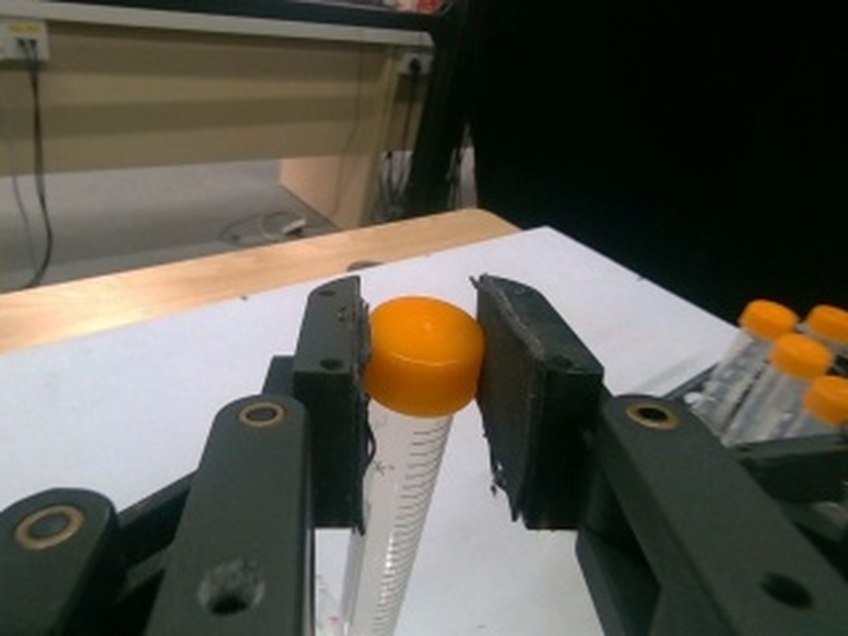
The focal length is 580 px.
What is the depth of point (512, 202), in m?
1.504
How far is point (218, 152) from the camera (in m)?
1.631
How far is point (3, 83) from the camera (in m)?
1.269
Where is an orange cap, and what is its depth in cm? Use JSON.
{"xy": [427, 340], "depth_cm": 9.2}
